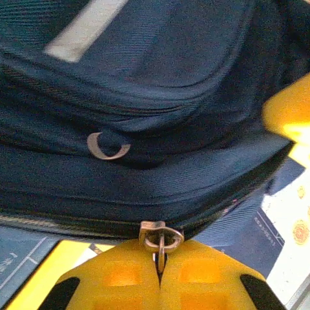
<question>For this image, is the camera closer to pixel [291, 141] or not, when compared with pixel [37, 241]?</question>
<answer>yep</answer>
<question>Distance, pixel [291, 141] to pixel [148, 274], in m? Number only.</question>
<answer>0.092</answer>
<question>Which is more close to camera, pixel [148, 274] or pixel [276, 116]?</question>
<answer>pixel [148, 274]</answer>
<question>Compare the depth of pixel [153, 226] and pixel [265, 109]; which is closer to the camera?</question>
<answer>pixel [153, 226]</answer>
<question>From the viewpoint of this shot, is pixel [114, 271] under 0.1 m away?</question>
<answer>yep</answer>
